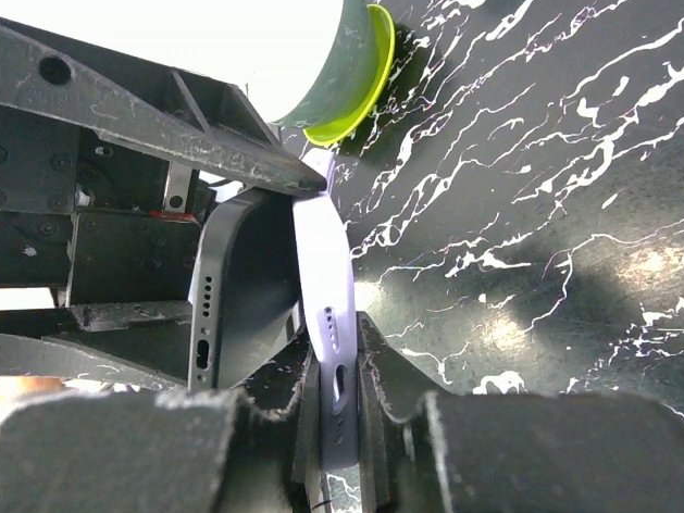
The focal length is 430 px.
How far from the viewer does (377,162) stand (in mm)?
403

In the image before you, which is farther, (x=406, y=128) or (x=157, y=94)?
(x=406, y=128)

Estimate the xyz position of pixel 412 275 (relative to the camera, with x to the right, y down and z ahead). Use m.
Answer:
(0.056, 0.015, 0.340)

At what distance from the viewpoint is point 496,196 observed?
29.5 cm

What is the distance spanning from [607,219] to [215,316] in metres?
0.226

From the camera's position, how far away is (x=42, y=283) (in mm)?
175

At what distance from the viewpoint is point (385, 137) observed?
40.2 cm

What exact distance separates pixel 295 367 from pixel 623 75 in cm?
26.5

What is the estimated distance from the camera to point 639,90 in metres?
0.236

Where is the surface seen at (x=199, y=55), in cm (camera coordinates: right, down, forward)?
(-22.3, -31.5, 66.7)

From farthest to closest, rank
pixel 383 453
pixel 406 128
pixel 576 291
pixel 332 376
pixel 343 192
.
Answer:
1. pixel 343 192
2. pixel 406 128
3. pixel 576 291
4. pixel 332 376
5. pixel 383 453

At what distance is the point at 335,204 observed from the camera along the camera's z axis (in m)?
0.444

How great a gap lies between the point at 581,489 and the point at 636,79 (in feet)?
0.928

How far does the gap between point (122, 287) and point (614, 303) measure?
0.243 m

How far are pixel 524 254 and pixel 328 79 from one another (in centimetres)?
23.0

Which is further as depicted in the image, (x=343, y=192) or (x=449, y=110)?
(x=343, y=192)

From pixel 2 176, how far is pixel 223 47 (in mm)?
601

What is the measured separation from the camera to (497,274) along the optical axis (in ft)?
0.923

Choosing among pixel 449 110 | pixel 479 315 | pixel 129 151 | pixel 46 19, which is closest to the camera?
pixel 129 151

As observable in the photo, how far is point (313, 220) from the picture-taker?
3.76 inches

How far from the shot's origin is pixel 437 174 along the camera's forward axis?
341 mm

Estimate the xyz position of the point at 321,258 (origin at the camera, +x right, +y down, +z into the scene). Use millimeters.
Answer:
(-4, 0, 93)

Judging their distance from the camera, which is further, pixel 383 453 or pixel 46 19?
pixel 46 19
